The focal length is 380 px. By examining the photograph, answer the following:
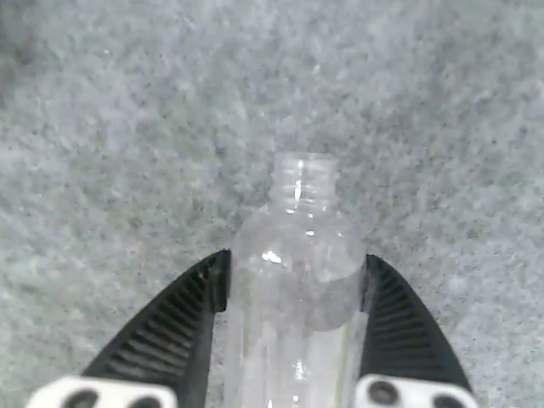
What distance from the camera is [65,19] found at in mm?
109

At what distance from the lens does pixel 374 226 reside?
13.7 cm

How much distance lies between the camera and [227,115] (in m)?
0.120

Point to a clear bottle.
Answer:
[298, 280]

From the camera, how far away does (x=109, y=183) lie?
12.4cm

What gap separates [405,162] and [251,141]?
0.172 ft

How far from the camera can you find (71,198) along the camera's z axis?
0.124 m

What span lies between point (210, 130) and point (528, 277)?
13.3 centimetres

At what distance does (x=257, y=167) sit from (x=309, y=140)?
1.9 centimetres

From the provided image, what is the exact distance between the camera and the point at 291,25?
114 millimetres

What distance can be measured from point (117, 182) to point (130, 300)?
1.71 inches

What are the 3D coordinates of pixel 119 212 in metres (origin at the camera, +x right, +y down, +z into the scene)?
(-0.053, 0.003, 0.127)

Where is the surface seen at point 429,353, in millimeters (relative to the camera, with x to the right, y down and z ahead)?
(34, 33, 87)

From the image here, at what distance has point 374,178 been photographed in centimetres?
13.1

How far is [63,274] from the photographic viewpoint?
0.132 meters
